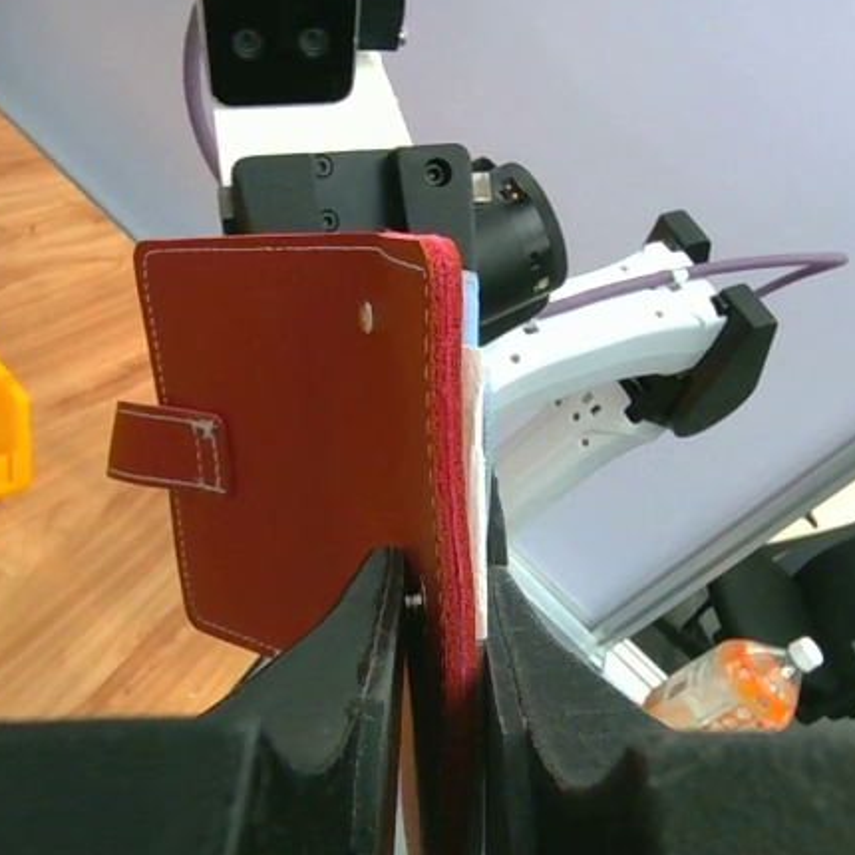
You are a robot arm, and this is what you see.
Distance from the jaw tips to the red cover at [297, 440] along the approach axis? (in inches) Leave out the unit. -> 0.7
Are the gripper and the red cover aligned to within 0.7 inches? -> No.
